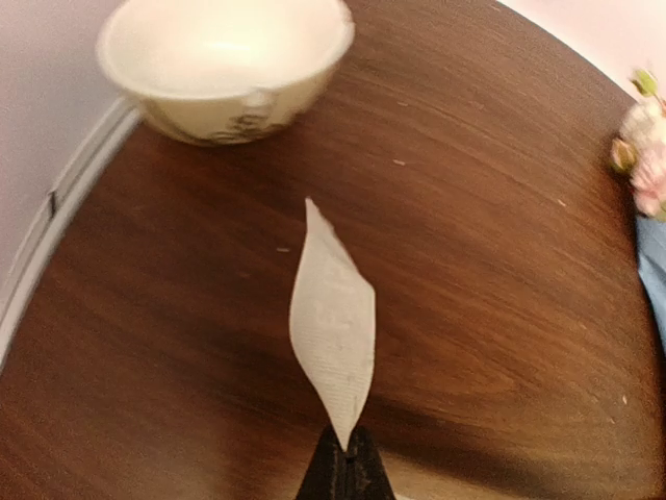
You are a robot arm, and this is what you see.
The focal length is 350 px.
Tell me which of the spot at (247, 64) and the spot at (157, 243) sits nearer to the lens. Tell me briefly.
The spot at (157, 243) is nearer.
Tell me which of the spot at (210, 88) and the spot at (303, 401) sits nearer to the lens. Tell me briefly.
The spot at (303, 401) is nearer.
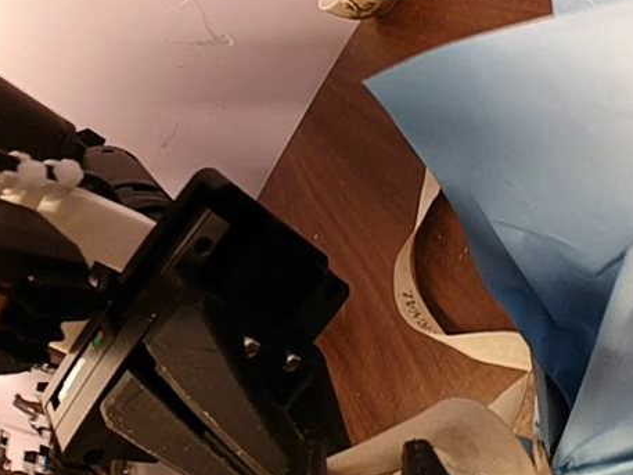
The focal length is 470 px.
Tell me which of the spot at (218, 164) and the spot at (190, 28) sits nearer to the lens. Tell me briefly.
The spot at (190, 28) is nearer.
Tell me which of the spot at (13, 449) and the spot at (250, 407) sits nearer to the lens. Tell me briefly.
The spot at (250, 407) is nearer.
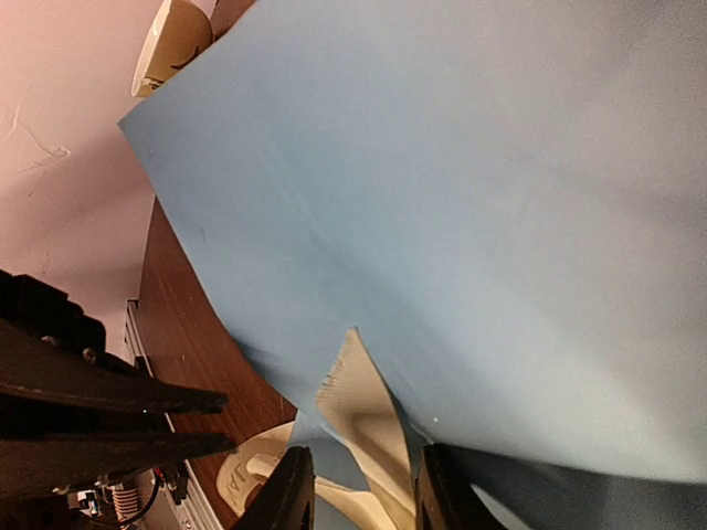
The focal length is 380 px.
Tell me which of the spot at (438, 466) and the spot at (103, 328) sits nearer to the lens. Tell me briefly.
The spot at (438, 466) is nearer.
Tell me which of the spot at (190, 40) and the spot at (347, 518) sits nearer to the lens. Tell me briefly.
The spot at (347, 518) is nearer.
